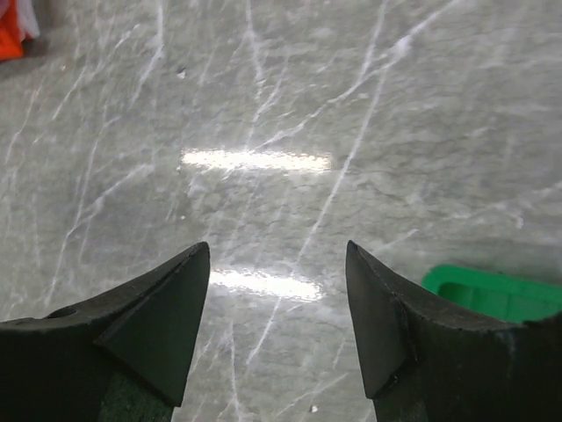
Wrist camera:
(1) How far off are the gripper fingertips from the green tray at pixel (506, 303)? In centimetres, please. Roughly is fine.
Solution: It's 25 cm.
